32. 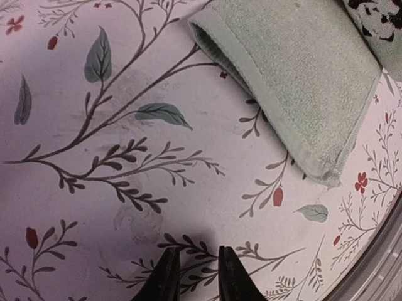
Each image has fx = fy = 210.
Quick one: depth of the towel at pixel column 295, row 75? 117 millimeters.
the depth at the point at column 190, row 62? 103 millimeters.
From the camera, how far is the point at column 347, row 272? 132 millimeters.
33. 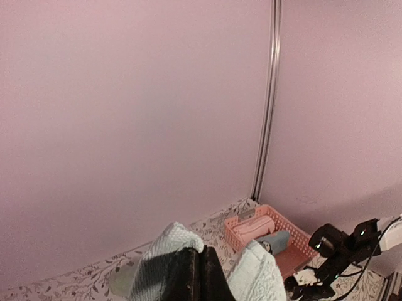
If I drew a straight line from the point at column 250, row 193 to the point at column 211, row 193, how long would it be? 266 millimeters.
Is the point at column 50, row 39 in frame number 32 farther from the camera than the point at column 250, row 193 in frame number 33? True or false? False.
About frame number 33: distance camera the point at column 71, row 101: 407 millimeters.
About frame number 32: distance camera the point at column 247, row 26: 106 millimeters.
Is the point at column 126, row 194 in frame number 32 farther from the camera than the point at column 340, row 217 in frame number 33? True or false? False.
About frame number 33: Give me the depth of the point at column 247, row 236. 657 millimeters.
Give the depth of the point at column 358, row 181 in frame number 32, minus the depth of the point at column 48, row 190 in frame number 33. -297 millimeters.
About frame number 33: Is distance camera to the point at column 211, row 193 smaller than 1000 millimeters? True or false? True.
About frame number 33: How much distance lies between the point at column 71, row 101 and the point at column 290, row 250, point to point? 795 millimeters.
